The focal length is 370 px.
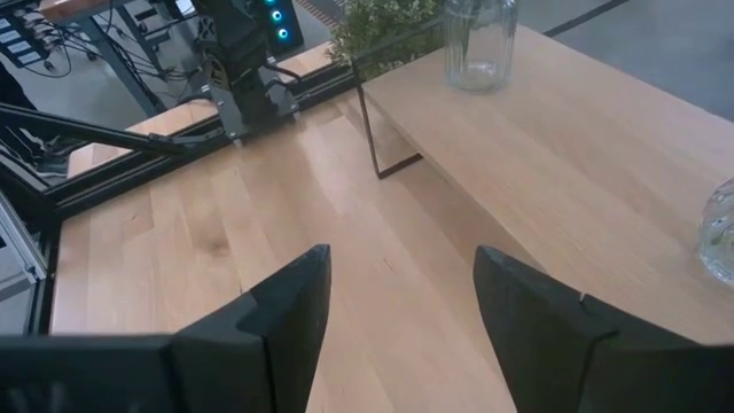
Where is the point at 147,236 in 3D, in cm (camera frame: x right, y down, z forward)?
(-31.3, 4.3, 52.5)

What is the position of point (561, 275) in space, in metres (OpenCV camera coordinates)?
(0.123, 0.044, 0.231)

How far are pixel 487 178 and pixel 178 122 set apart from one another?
2.006 feet

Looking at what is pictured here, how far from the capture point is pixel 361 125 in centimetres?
59.6

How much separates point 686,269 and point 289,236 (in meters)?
0.39

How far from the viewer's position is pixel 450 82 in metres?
0.37

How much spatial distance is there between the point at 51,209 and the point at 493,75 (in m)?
0.66

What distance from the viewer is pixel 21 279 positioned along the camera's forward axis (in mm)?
517

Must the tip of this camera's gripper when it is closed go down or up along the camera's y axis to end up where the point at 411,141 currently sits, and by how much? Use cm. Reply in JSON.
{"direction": "up", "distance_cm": 7.8}

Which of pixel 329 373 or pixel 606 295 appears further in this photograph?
pixel 329 373

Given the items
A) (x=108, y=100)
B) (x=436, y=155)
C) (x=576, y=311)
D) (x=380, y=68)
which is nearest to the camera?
(x=576, y=311)

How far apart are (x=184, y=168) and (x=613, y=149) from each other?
1.941 ft

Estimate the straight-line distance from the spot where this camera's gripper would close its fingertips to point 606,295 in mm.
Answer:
174

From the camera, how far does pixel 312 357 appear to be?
0.09m

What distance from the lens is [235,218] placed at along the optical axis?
516 millimetres

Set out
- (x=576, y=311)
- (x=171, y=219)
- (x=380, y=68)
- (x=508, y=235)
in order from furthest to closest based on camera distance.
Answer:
(x=171, y=219) → (x=380, y=68) → (x=508, y=235) → (x=576, y=311)

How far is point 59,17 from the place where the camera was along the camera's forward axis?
142.7 cm

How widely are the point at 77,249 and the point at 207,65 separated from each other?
1.084 ft

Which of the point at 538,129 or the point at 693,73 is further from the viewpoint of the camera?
the point at 693,73

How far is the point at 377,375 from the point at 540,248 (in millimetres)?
199

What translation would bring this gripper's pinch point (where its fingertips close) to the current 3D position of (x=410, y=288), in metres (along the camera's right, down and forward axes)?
(0.037, 0.071, 0.293)

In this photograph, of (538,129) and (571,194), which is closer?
(571,194)

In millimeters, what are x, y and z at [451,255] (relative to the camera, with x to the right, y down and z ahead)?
(96, 55, 418)

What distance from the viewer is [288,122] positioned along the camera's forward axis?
641 millimetres

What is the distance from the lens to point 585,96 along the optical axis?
326mm

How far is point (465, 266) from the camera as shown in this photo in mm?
406

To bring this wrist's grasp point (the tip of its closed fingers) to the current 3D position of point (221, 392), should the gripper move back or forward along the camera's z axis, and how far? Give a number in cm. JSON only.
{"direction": "back", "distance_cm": 5.7}
